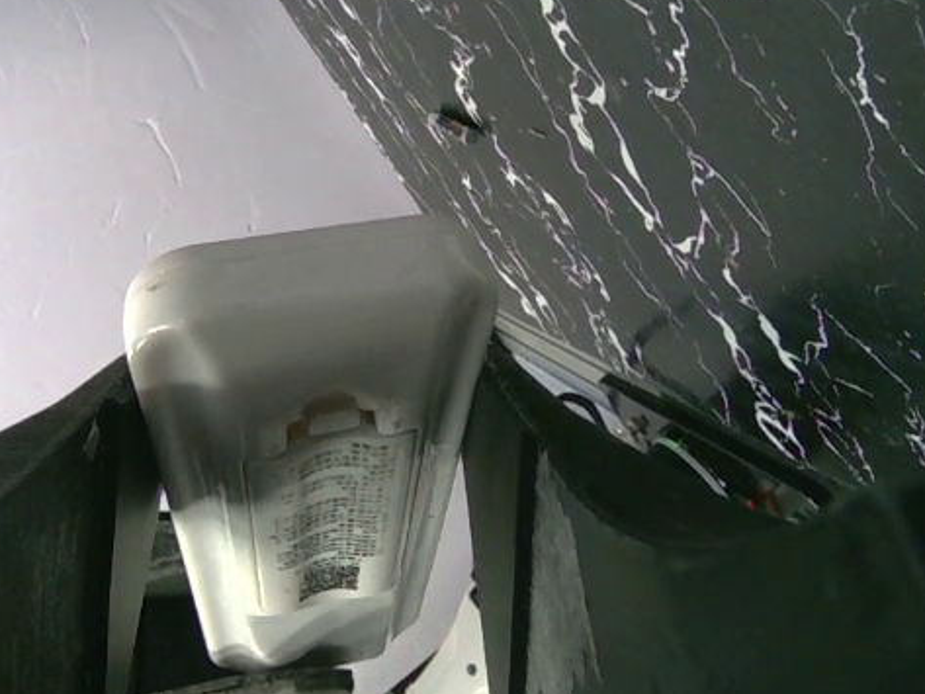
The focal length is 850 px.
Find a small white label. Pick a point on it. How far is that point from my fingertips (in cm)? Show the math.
Where the fingertips would meet: pixel (316, 361), depth: about 14.9 cm
Small white label: pixel (327, 491), depth: about 12.8 cm
Forward = object depth - fingertip depth = 12.8 - 14.9 = -2.1 cm
Right of the fingertips: about 0.3 cm
Down from the fingertips: about 1.7 cm
Straight-line distance = sqrt(forward^2 + right^2 + down^2) = sqrt((-2.1)^2 + 0.3^2 + 1.7^2) = 2.7 cm
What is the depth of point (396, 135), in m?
0.641
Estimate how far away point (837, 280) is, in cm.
27.7
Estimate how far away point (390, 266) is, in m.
0.108
